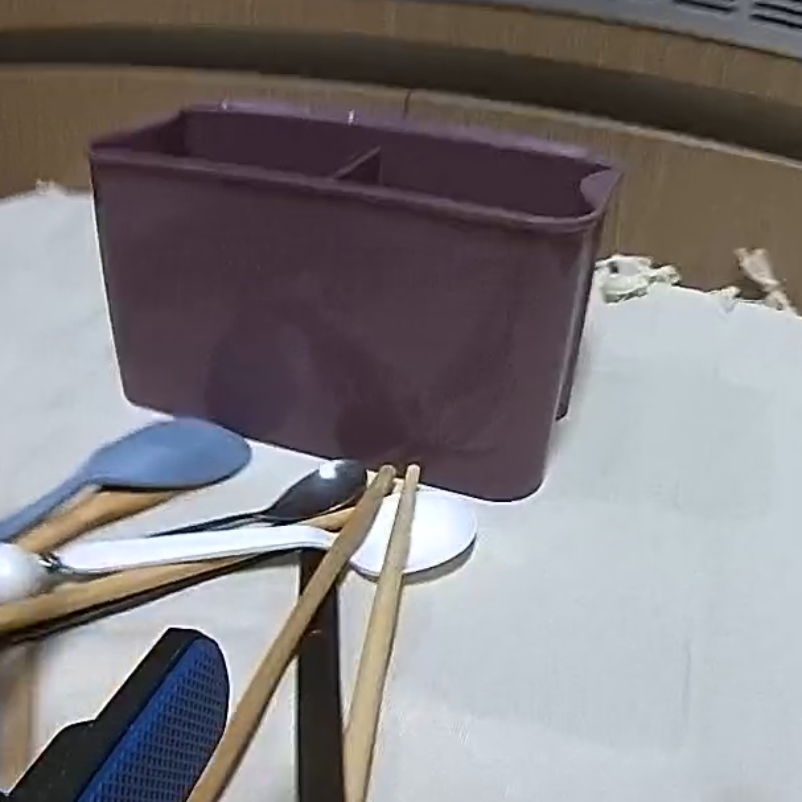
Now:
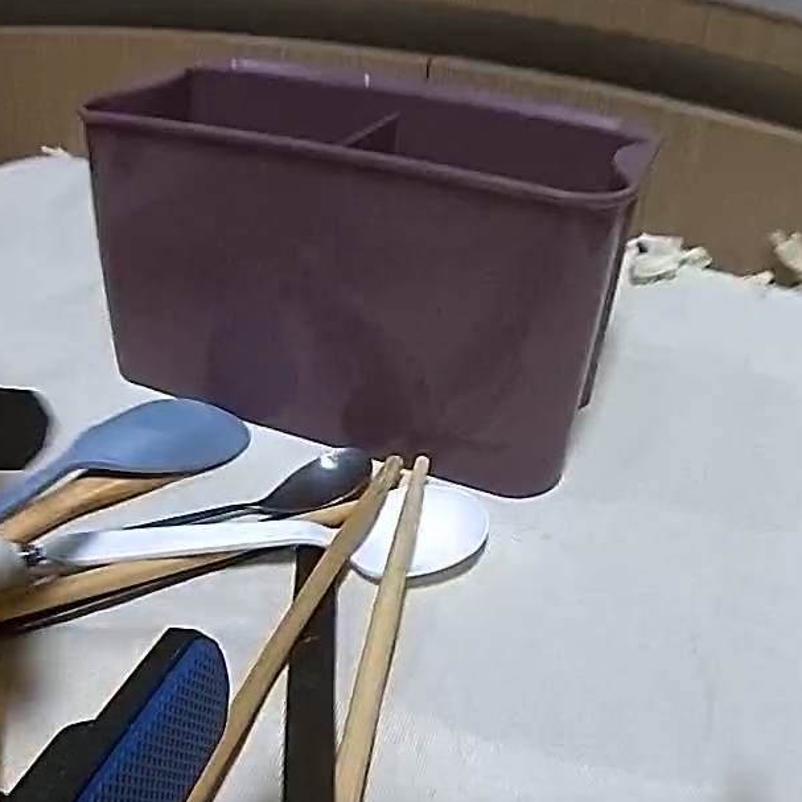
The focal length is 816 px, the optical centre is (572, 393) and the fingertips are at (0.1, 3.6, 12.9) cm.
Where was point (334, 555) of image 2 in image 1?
[335, 557]
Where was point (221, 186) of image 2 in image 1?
[218, 219]
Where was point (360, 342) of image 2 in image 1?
[352, 362]
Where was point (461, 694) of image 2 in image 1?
[457, 690]
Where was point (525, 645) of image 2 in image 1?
[514, 637]
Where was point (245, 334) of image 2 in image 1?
[244, 357]
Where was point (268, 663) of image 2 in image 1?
[276, 658]
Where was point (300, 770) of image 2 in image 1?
[312, 749]
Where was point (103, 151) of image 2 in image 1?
[107, 188]
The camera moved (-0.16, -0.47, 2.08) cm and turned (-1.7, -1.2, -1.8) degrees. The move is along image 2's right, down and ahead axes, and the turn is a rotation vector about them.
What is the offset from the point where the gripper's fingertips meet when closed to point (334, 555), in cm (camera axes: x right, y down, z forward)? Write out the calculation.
Same point in image 1: (335, 557)
Lens distortion: small
Corrected for the turn = (335, 557) rotated by (1.7, 1.2, 1.8) degrees = (350, 524)
Parallax in y = 524 − 555 = -31 px
Pixels from centre = 524 − 393 = 131 px
Depth = (focal length × move down − pixels from centre × move ahead) ÷ parallax = (816 × (-0.47) − 131 × 2.08) ÷ (-31) = (-383.52 − 272.48) ÷ (-31) = -656 ÷ (-31) = 21.2 cm
Right of the camera ≈ -6.5 cm
Down from the camera ≈ 4.4 cm
From the fingertips = (right, down, depth) − fingertips = (-6.5, 4.4, 21.2) − (0.1, 3.6, 12.9) = (-6.6, 0.8, 8.3) cm
If I closed now, would that point be between the fingertips? no
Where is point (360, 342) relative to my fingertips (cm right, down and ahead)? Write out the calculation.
Same point in image 1: (352, 362)
Lens distortion: too large to triangulate
Estimated depth ≈ 24.4 cm
Right of the camera ≈ -6.5 cm
Down from the camera ≈ -1.6 cm
From the fingertips = (right, down, depth) − fingertips = (-6.5, -1.6, 24.4) − (0.1, 3.6, 12.9) = (-6.6, -5.2, 11.5) cm
If I closed now, would that point be between the fingertips? no
